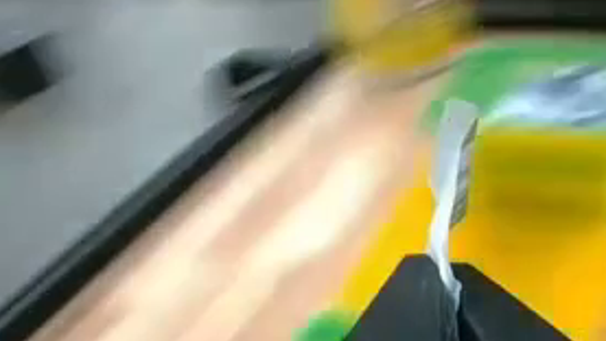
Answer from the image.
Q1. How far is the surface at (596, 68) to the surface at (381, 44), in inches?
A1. Around 7.7 inches.

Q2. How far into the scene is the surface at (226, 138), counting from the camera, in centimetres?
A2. Roughly 56.8 centimetres.

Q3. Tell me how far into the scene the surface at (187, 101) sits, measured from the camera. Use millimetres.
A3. That's 2932 millimetres.

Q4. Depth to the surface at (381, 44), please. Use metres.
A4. 0.580 metres, roughly.

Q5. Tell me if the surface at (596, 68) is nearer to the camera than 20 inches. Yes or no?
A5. yes

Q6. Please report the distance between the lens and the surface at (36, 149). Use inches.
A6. Around 111.9 inches.

